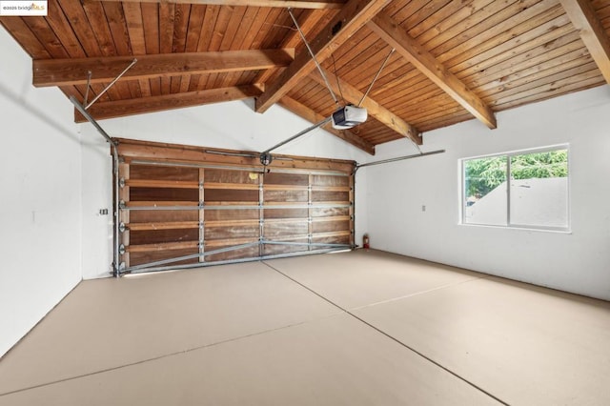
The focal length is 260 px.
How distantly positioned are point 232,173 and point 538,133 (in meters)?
5.03

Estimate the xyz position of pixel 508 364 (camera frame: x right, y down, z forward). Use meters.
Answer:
(1.51, 1.20, 1.96)

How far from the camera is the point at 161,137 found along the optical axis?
4.57 meters

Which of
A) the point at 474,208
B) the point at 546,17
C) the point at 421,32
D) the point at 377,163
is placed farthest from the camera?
the point at 377,163

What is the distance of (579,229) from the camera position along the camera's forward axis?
342 centimetres

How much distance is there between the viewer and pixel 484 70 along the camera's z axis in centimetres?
354

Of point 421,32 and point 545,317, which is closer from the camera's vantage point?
point 545,317

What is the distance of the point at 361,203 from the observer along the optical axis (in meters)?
6.80

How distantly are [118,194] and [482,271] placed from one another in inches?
241

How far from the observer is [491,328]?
8.29ft

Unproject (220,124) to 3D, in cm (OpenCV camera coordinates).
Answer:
(-162, -151, 508)

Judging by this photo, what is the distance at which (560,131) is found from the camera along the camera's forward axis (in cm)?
358

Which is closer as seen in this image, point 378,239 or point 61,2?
point 61,2

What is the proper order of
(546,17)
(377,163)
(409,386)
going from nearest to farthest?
(409,386) < (546,17) < (377,163)

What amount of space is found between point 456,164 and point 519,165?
96cm

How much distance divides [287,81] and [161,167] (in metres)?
2.62

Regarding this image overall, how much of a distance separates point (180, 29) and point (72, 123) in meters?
2.23

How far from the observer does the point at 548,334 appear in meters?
2.39

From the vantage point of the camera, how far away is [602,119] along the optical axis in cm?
324

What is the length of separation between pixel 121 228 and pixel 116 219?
15 cm

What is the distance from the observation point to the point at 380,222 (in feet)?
21.2

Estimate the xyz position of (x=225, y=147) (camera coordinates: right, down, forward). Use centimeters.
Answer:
(-154, -108, 512)
